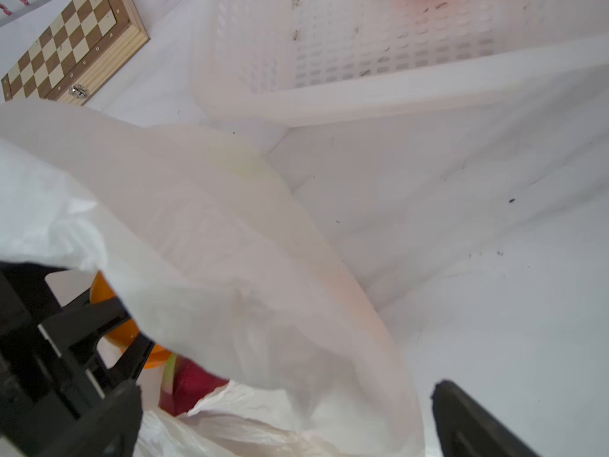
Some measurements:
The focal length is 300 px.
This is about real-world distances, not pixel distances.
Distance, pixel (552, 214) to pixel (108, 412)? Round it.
Looks like 28 cm.
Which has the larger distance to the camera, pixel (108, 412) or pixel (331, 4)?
Pixel (331, 4) is the more distant one.
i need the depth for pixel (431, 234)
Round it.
The camera is 25 cm from pixel (431, 234).
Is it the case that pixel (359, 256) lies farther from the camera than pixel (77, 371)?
yes
